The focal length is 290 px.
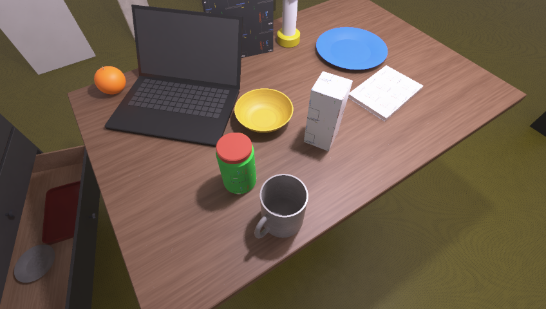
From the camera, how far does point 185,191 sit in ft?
2.171

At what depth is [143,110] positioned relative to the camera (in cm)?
79.4

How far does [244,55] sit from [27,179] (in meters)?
1.052

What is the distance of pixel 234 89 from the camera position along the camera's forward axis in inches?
33.19

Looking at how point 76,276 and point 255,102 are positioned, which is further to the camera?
point 76,276

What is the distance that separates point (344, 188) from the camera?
2.184 feet

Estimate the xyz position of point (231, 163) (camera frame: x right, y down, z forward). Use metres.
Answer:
(-0.080, 0.018, 0.557)

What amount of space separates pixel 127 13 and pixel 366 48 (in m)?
2.215

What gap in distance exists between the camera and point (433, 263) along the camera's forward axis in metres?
1.482

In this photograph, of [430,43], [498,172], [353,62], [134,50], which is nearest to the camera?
[353,62]

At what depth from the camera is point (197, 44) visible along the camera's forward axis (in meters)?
0.808

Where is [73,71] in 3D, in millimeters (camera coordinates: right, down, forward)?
(-1636, -682, 2365)

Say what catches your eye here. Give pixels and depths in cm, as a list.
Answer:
- book (385,93): 83.0 cm
- laptop (182,75): 85.4 cm
- jar (236,162): 55.4 cm
- box (326,109): 62.3 cm

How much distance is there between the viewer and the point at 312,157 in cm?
71.7

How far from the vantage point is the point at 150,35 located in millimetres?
819

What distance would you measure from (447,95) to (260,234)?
0.688 m

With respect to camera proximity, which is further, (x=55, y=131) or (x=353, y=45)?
(x=55, y=131)

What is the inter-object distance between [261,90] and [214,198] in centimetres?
33.0
